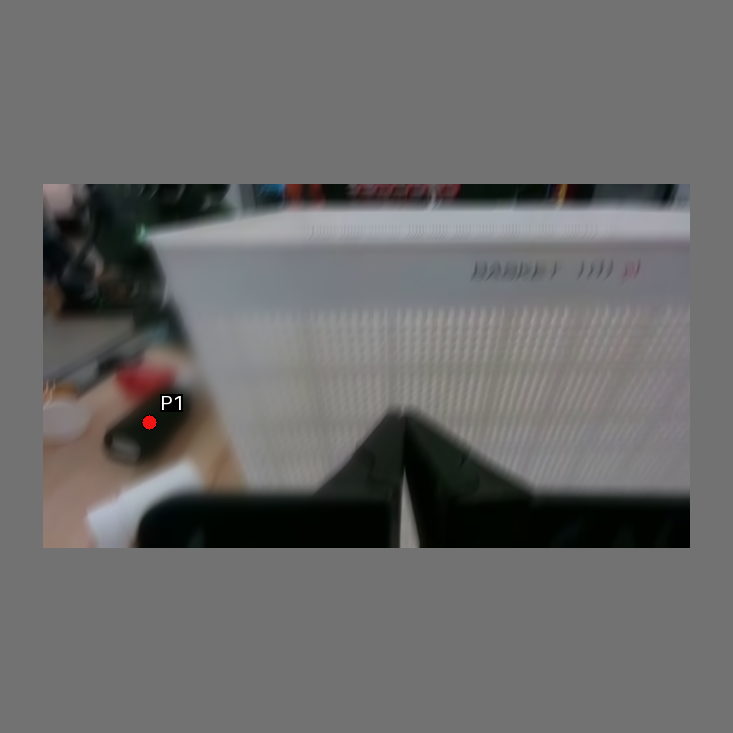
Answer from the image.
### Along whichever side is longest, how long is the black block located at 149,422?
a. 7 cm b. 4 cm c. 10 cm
c

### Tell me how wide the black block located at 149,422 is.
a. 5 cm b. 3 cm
a

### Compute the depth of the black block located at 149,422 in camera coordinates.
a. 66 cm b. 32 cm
b

